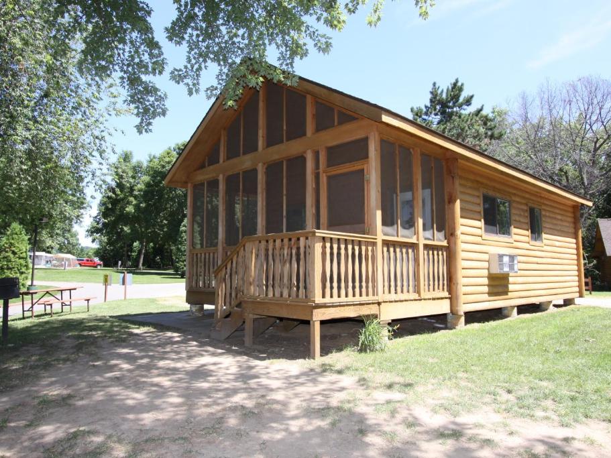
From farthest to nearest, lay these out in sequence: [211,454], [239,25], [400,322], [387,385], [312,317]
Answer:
[400,322] → [239,25] → [312,317] → [387,385] → [211,454]

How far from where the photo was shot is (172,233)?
41388 millimetres

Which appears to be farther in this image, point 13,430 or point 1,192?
point 1,192

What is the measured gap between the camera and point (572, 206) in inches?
566

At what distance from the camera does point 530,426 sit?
3.75 metres

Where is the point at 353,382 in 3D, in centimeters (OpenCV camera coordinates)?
(55, 177, 511)

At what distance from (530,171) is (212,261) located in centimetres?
2719

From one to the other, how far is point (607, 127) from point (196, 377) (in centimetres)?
3471

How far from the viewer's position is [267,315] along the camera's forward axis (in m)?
7.04

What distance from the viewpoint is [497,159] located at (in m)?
9.50

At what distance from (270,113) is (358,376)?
5.92 metres

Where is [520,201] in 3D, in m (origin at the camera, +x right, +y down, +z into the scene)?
(5.42, -0.69, 11.22)

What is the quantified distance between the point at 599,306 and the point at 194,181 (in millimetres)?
12138

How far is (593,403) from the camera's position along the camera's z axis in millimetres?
4310

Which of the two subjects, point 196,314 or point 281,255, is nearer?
point 281,255

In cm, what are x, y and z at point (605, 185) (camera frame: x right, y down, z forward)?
(2053, -299, 3057)

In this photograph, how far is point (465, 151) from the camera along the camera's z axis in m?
8.52

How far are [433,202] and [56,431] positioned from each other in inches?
274

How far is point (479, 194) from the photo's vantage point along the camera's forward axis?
31.6 feet

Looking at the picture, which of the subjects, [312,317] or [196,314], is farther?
[196,314]

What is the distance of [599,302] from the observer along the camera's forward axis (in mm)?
14622

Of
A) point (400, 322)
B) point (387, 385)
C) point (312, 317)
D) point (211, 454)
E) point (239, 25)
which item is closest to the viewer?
point (211, 454)

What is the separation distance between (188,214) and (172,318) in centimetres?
267
